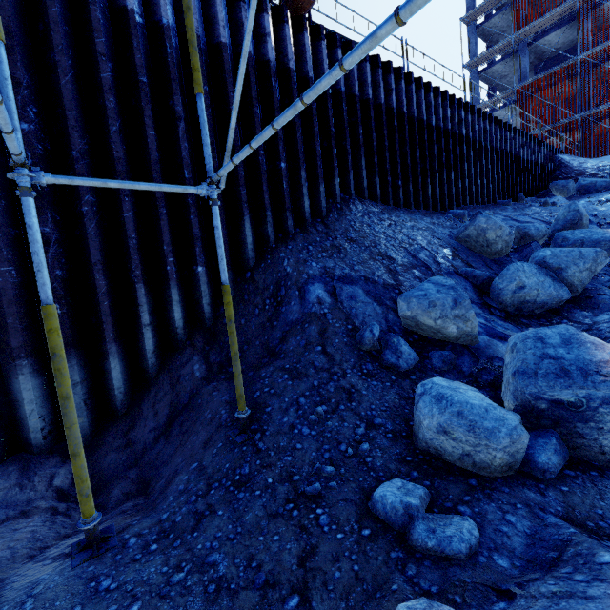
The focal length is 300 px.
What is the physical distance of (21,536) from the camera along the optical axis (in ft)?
9.83

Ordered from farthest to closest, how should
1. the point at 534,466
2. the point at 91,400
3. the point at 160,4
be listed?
the point at 160,4
the point at 91,400
the point at 534,466

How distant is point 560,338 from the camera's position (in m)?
2.79

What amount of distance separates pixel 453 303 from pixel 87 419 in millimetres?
5381

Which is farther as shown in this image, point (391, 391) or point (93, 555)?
point (391, 391)

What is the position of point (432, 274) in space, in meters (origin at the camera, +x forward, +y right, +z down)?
(6.06, 2.53, -0.60)

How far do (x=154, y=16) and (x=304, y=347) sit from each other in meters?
5.82

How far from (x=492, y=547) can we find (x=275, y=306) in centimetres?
421

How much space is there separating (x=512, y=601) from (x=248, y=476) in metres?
2.17

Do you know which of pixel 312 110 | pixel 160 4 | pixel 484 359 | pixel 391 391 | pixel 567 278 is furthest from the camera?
pixel 312 110

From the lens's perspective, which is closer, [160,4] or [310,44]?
[160,4]

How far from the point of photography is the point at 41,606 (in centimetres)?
212

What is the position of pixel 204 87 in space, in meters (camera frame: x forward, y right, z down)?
(5.33, -1.76, -3.81)

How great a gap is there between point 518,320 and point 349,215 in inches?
158

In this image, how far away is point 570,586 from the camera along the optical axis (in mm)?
1445

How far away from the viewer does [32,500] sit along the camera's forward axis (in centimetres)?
350

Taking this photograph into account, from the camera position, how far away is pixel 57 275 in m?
4.17

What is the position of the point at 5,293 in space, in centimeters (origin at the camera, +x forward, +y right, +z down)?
(386, -379, -15)

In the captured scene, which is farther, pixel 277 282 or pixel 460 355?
pixel 277 282

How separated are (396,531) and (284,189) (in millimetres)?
5904

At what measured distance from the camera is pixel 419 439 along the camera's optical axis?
2.85m

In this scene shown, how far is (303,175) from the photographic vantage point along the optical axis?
261 inches

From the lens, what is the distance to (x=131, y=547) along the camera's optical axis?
2566 millimetres
